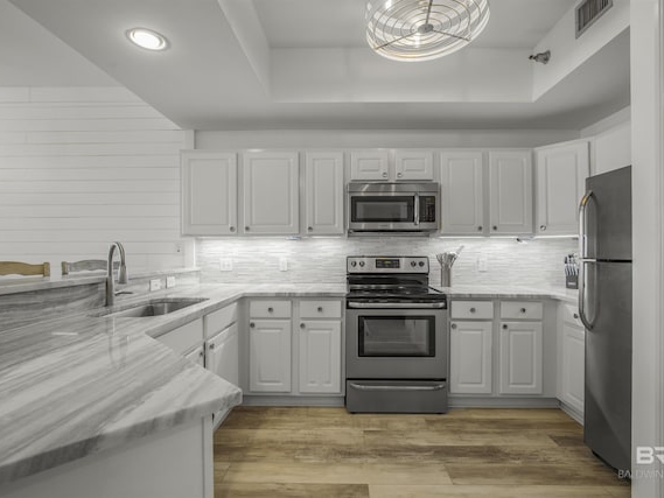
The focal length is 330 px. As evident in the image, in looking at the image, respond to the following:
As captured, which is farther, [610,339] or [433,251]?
[433,251]

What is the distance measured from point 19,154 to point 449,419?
4.96 metres

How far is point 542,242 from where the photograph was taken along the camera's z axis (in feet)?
10.8

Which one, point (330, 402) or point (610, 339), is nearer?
point (610, 339)

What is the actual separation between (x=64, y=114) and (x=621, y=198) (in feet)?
16.1

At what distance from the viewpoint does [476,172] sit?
3.02 metres

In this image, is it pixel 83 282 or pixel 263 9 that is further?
pixel 263 9

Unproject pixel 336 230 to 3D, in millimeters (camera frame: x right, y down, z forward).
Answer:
(48, -171, 3076)

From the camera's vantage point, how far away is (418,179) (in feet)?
10.0

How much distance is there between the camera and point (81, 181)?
11.9 ft

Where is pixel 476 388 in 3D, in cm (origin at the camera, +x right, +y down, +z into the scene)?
(119, 114, 270)

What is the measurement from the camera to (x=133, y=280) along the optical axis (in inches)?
96.1

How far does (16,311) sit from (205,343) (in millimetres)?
944

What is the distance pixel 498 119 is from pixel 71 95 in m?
4.40

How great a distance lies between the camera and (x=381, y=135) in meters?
3.40

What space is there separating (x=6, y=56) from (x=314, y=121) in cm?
283

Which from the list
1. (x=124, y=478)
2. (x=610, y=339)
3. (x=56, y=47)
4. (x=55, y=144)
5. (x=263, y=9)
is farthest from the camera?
(x=55, y=144)

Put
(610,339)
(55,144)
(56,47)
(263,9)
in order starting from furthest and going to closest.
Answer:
(55,144), (56,47), (263,9), (610,339)

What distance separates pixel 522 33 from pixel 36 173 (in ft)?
16.0

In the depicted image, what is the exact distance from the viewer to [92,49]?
211 cm

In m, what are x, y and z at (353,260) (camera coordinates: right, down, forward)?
(0.21, 0.12, 3.28)

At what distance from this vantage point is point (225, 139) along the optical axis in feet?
11.4

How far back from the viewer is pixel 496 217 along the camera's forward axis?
301cm
